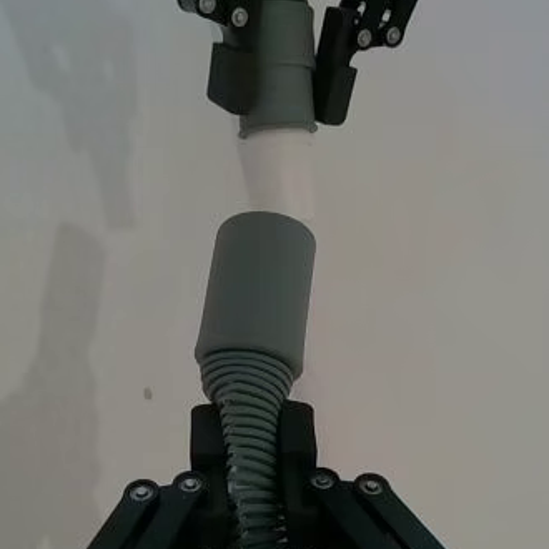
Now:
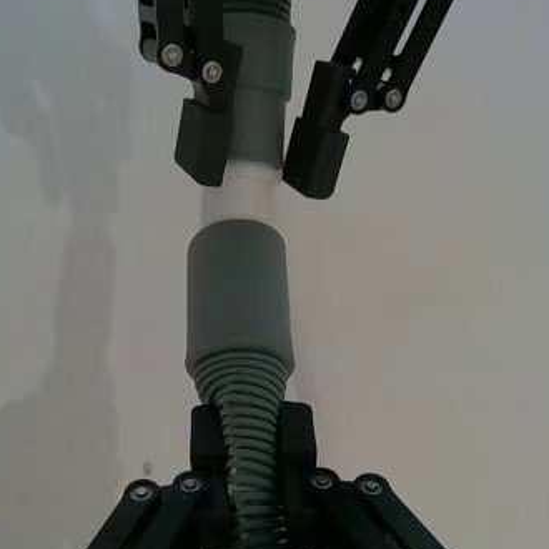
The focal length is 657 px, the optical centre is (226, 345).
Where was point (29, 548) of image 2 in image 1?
[51, 456]
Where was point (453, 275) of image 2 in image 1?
[426, 230]
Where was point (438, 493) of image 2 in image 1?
[415, 432]
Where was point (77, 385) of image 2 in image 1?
[87, 318]
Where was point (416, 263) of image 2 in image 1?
[392, 220]
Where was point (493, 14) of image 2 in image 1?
out of view
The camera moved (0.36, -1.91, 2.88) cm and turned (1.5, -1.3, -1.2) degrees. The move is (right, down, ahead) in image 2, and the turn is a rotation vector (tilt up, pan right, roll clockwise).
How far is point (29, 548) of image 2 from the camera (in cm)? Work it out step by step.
Match in image 1: (51, 456)
Lens distortion: small
Corrected for the turn = (51, 456) rotated by (-1.5, 1.3, 1.2) degrees = (64, 470)
Shift in y = 470 - 548 = -78 px
Pixels from centre = 470 - 345 = 125 px
Depth = (focal length * move down - pixels from centre * move ahead) / shift = (657 * (-1.91) - 125 * 2.88) / (-78) = (-1254.87 - 360) / (-78) = -1614.87 / (-78) = 20.7 cm
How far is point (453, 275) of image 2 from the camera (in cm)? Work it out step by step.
Match in image 1: (426, 230)
Lens distortion: small
Corrected for the turn = (426, 230) rotated by (-1.5, 1.3, 1.2) degrees = (444, 251)
Shift in y = 251 - 275 = -24 px
Pixels from centre = 251 - 345 = -94 px
Depth = (focal length * move down - pixels from centre * move ahead) / shift = (657 * (-1.91) - (-94) * 2.88) / (-24) = (-1254.87 - (-270.72)) / (-24) = -984.15 / (-24) = 41.0 cm
